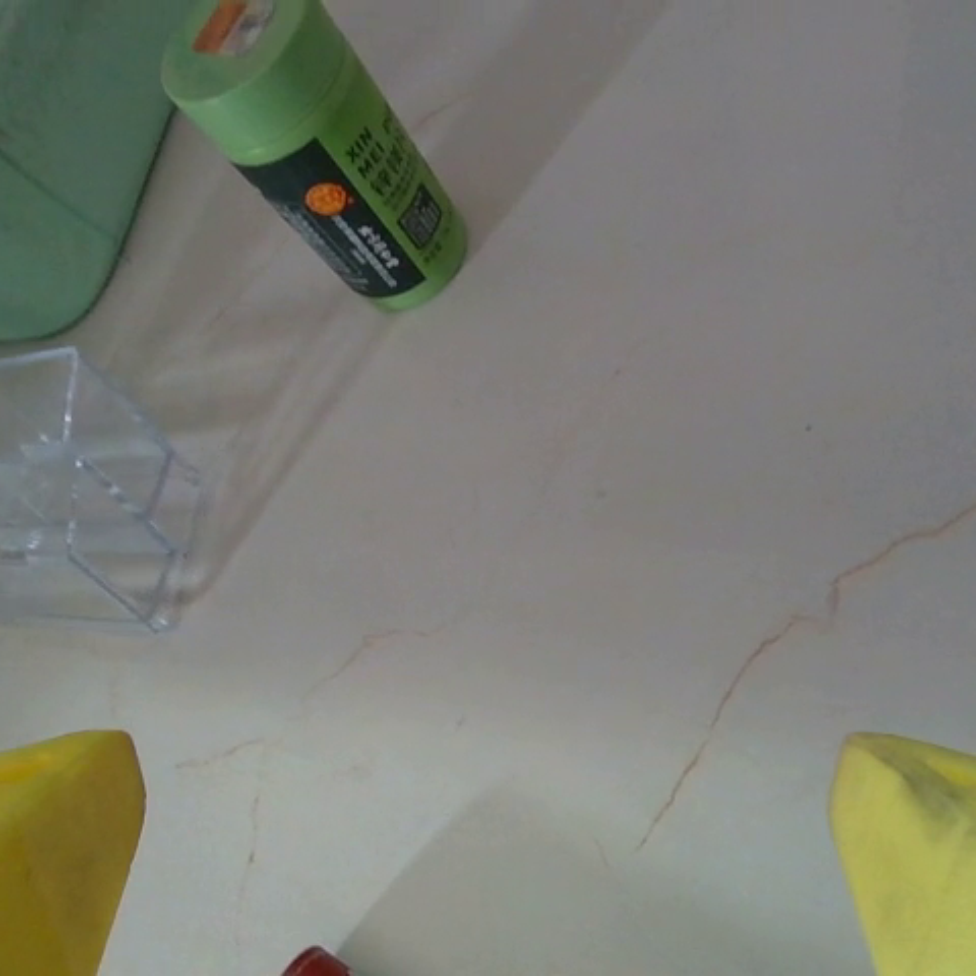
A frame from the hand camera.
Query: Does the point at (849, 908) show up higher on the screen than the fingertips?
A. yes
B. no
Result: B.
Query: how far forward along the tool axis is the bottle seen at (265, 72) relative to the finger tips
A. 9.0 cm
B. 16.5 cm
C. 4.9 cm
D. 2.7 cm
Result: B.
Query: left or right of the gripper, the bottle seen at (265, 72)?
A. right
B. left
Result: B.
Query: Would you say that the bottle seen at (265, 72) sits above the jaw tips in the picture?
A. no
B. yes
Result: B.
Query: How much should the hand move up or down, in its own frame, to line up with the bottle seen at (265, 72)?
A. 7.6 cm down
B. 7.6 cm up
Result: B.
